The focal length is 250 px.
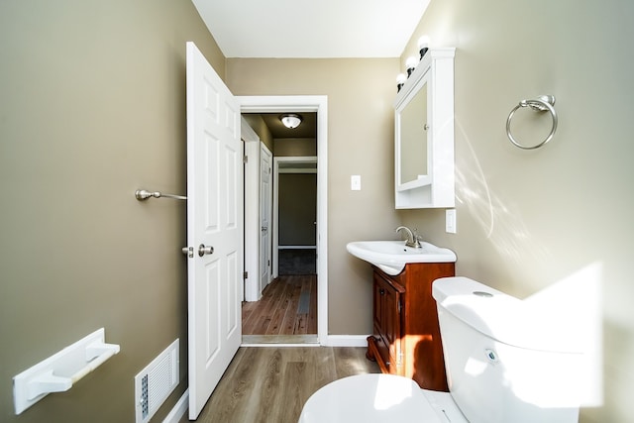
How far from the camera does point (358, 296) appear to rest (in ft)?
6.80

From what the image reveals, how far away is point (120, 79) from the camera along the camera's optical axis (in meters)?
0.94

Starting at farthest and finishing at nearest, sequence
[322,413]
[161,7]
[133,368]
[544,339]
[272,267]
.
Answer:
[272,267], [161,7], [133,368], [322,413], [544,339]

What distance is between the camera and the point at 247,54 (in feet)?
6.67

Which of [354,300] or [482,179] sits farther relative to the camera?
[354,300]

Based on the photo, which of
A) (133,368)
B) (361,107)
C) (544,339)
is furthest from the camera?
(361,107)

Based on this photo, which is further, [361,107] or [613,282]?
[361,107]

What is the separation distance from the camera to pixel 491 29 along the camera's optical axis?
0.98 meters

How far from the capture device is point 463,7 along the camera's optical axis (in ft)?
3.89

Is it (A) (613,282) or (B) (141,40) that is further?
(B) (141,40)

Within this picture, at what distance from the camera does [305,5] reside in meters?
1.53

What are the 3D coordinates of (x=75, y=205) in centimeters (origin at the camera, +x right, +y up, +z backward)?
(-72, 2, -76)

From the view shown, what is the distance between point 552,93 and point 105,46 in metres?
1.43

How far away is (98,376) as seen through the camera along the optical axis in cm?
85

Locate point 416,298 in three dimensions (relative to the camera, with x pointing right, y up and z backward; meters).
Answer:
(0.50, -0.44, -1.27)

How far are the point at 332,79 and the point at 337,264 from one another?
59.2 inches

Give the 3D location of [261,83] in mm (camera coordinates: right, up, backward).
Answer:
(-456, 1041, -2064)

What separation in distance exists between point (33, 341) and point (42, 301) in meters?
0.10

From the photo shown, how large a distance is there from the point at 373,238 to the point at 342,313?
666 millimetres

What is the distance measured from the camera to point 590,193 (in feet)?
2.05

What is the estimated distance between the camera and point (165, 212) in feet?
4.07

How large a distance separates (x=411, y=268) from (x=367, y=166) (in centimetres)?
104

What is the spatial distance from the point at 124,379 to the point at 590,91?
172 cm
